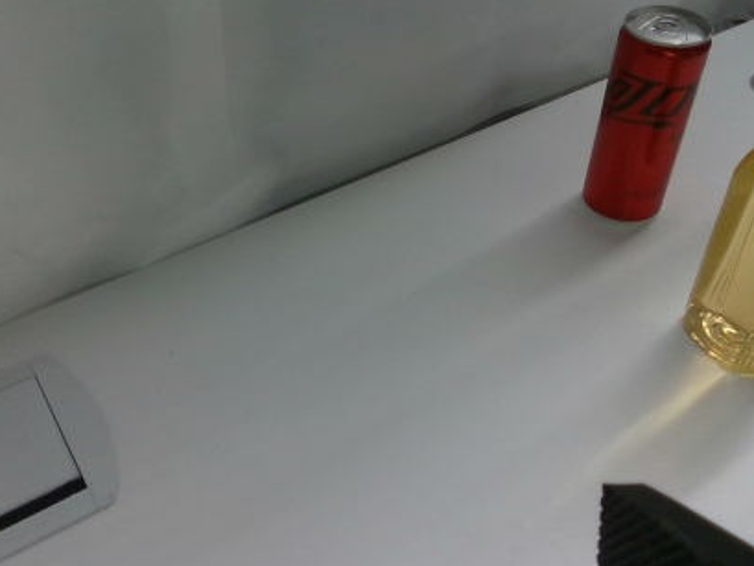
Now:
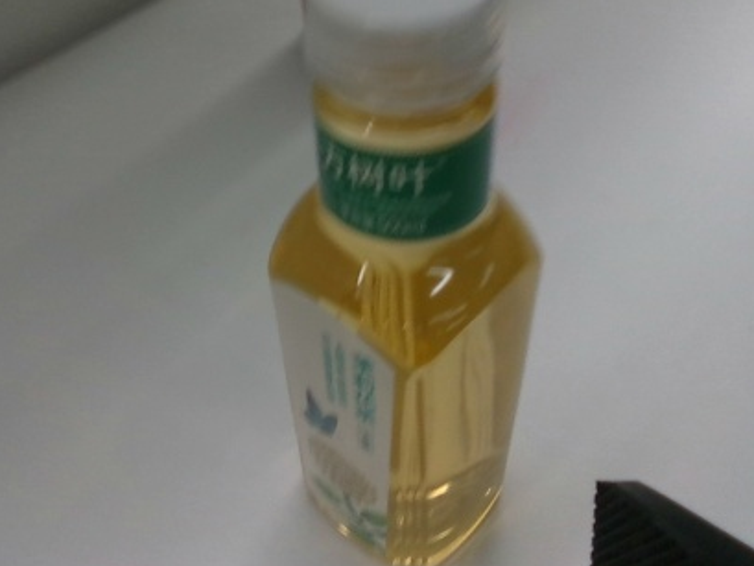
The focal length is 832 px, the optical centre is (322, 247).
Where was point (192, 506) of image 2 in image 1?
[459, 525]
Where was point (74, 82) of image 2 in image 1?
[404, 167]
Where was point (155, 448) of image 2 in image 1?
[437, 475]
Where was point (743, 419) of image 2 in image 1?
out of view
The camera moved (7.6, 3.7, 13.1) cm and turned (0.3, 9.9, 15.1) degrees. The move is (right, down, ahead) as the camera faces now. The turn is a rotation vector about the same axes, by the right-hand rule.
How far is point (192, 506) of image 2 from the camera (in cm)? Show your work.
In image 1: (459, 525)
Lens distortion: small
With the camera's turn undone = (459, 525) rotated by (-0.3, -9.9, -15.1) degrees = (382, 498)
Parallax in x = 382 - 192 = 190 px
Pixels from centre = 382 - 322 = 60 px
Depth = (focal length · move right - pixels from centre · move ahead) / parallax = (832 · 7.6 - 60 · 13.1) / 190 = (6323.2 - 786) / 190 = 5537.2 / 190 = 29.1 cm
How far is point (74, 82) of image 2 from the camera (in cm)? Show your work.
In image 1: (404, 167)
Lens distortion: small
With the camera's turn undone = (404, 167) rotated by (-0.3, -9.9, -15.1) degrees = (238, 172)
Parallax in x = 238 - 74 = 164 px
Pixels from centre = 238 - 322 = -84 px
Depth = (focal length · move right - pixels from centre · move ahead) / parallax = (832 · 7.6 - (-84) · 13.1) / 164 = (6323.2 - (-1100.4)) / 164 = 7423.6 / 164 = 45.3 cm
